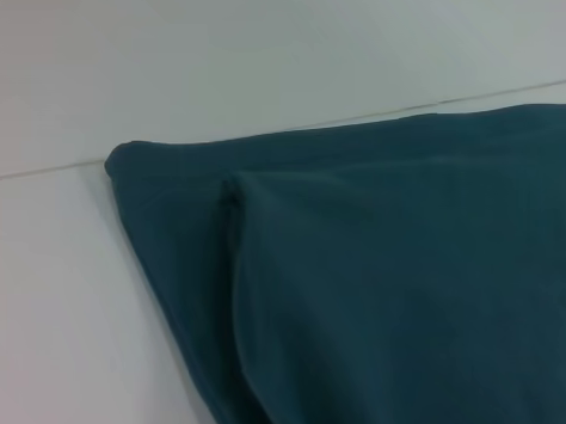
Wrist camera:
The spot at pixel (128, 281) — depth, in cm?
28.6 cm

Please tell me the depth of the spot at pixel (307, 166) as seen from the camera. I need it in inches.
13.9 in

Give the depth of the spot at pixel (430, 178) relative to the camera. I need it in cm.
35.8 cm

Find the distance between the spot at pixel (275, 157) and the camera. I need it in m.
0.358 m

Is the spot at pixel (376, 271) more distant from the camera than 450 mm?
no

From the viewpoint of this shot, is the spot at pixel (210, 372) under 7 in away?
no

